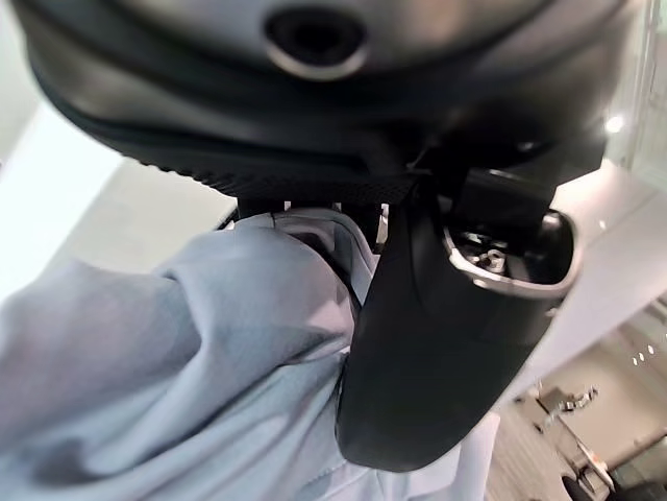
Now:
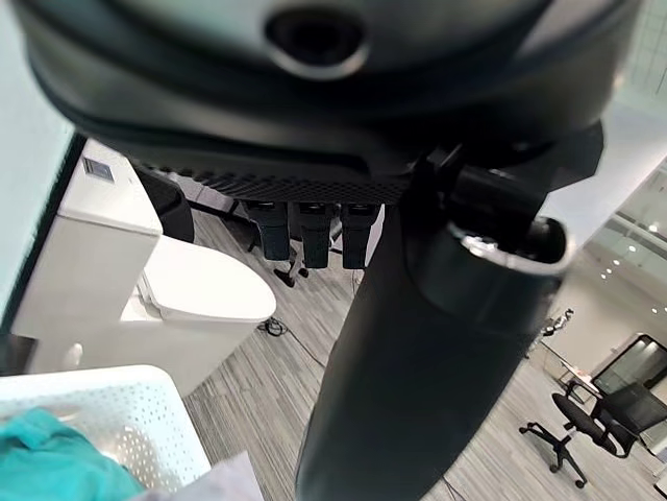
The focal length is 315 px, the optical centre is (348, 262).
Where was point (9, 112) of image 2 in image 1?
hidden
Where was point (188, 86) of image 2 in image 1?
on the gripper
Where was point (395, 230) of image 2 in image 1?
on the gripper
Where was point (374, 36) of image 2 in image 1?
on the gripper
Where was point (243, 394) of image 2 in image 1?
hidden
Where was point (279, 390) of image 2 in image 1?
hidden
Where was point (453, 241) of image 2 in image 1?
moved
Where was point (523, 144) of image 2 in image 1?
on the gripper
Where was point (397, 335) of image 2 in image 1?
on the gripper
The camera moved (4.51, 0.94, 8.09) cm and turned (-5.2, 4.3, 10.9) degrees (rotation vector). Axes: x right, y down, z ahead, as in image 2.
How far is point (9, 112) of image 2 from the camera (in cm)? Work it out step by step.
Match in image 1: hidden, so can't triangulate
Estimated depth ≈ 19.9 cm
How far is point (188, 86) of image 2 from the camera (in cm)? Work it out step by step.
Match in image 1: it moves with the camera, so can't triangulate
Estimated depth ≈ 5.0 cm
